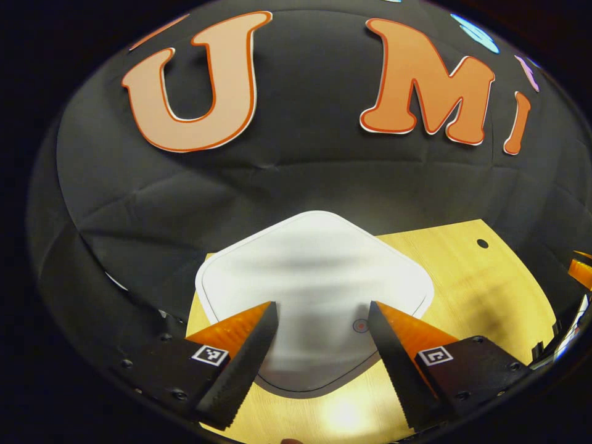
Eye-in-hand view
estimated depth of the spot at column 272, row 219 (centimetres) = 50.6
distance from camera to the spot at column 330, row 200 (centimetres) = 46.6
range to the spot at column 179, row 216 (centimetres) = 44.3
